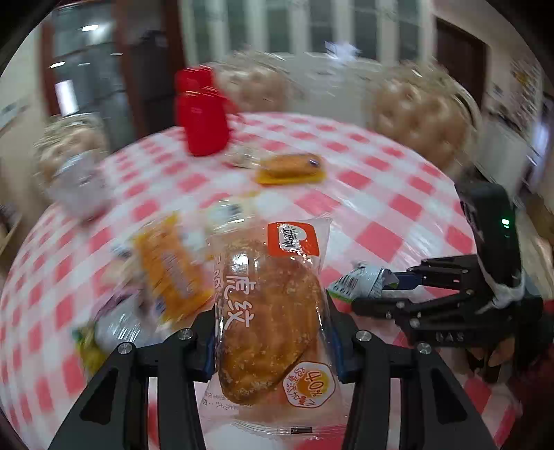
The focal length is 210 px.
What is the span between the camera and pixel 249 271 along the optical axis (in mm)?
104

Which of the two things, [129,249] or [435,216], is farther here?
[435,216]

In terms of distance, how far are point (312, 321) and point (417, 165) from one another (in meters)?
0.50

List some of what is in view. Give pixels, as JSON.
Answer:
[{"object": "clear wrapper", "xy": [270, 308]}]

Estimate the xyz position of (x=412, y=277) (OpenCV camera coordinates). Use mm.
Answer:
(137, 37, 174)

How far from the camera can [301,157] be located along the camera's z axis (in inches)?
14.28

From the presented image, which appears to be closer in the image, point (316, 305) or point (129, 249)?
point (316, 305)

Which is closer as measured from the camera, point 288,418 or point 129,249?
point 288,418

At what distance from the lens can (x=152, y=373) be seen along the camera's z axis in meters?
0.06

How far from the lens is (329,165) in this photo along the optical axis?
1.295ft

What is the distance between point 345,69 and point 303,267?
1.86 m

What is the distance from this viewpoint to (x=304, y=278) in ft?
0.34

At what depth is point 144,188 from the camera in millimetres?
398

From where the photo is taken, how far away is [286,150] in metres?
0.46

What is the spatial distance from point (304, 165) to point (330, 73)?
62.58 inches

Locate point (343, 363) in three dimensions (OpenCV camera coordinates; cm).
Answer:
(2.6, 4.5, 6.6)

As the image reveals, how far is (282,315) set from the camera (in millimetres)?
92

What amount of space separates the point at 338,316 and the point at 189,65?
2.36 meters
